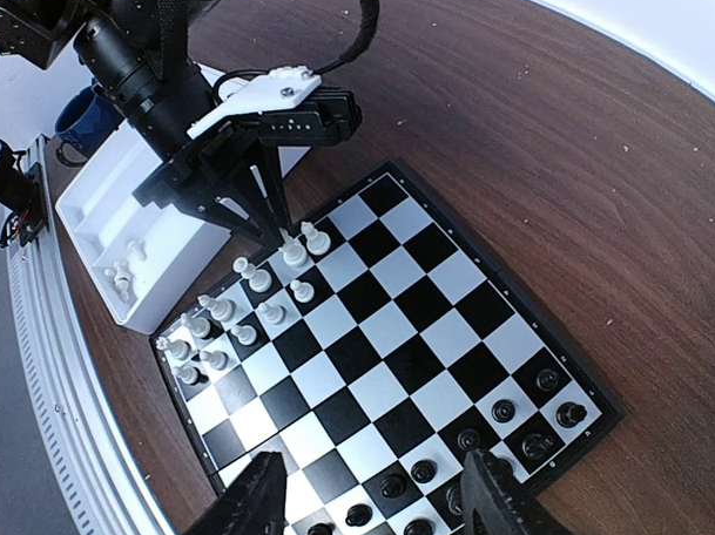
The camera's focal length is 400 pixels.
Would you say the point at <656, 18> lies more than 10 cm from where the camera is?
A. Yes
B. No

A.

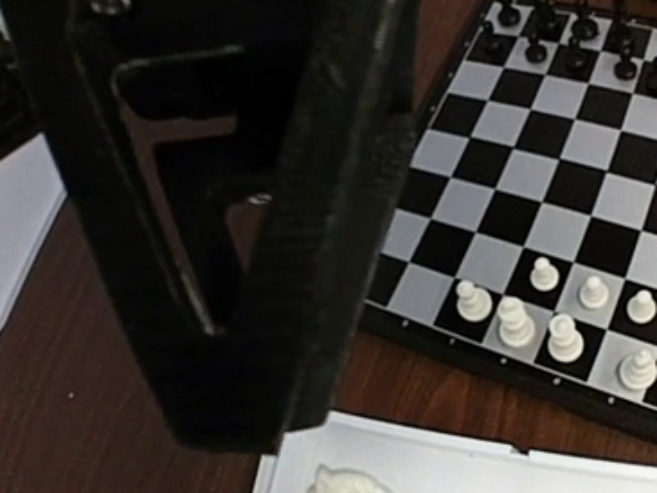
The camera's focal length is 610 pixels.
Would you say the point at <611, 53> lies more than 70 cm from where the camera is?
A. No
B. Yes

A.

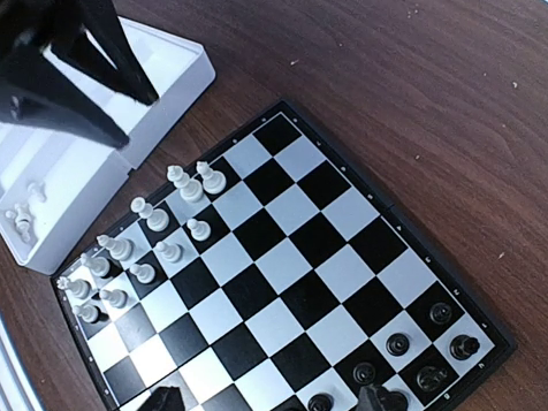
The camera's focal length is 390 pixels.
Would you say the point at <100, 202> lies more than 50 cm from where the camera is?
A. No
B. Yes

A.

